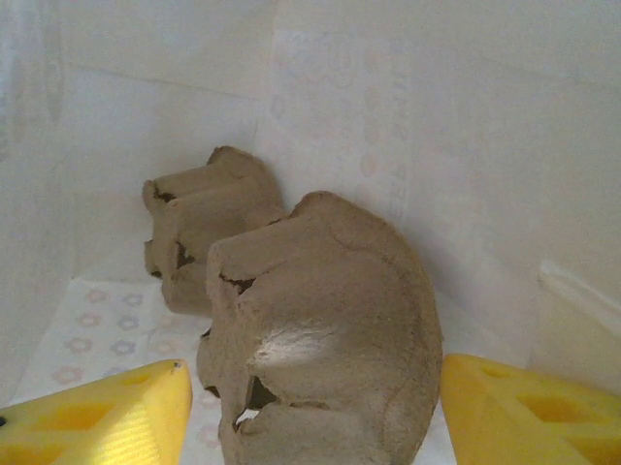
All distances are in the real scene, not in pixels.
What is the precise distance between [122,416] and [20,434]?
0.048 feet

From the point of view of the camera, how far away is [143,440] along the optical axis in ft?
0.230

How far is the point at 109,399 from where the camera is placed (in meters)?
0.071

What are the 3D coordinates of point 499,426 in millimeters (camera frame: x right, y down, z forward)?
(33, 35, 67)

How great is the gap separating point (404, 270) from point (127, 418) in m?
0.055

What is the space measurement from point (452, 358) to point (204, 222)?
66 mm

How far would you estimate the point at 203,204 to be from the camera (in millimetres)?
88

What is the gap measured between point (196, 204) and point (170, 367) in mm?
37

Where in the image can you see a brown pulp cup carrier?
(320, 330)

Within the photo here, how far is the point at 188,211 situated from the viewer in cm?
8.7

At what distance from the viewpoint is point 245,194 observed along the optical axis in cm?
9.1

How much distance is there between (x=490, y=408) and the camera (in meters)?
0.070

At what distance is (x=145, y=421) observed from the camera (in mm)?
71

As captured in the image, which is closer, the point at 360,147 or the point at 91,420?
the point at 91,420

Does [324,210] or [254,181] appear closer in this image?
[324,210]

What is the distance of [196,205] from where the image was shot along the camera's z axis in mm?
87

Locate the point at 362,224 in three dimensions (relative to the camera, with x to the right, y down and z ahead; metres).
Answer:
(0.009, -0.002, 0.071)
